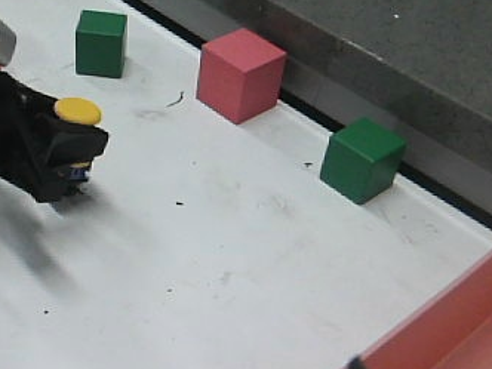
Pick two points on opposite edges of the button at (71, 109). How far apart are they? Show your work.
Actual span ≈ 3.8 cm
Edges: (54, 106), (100, 114)
Span in pixels = sqrt((100 - 54)^2 + (114 - 106)^2) = 47 px
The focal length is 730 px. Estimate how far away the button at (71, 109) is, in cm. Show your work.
Distance from the camera = focal length * actual span / span in pixels = 730 * 3.8 / 47 = 59.0 cm
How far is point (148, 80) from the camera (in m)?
0.77
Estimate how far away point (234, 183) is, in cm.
65.8
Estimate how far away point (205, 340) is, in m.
0.53
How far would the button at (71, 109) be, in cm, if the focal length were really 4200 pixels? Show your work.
Distance from the camera = focal length * actual span / span in pixels = 4200 * 3.8 / 47 = 339.6 cm
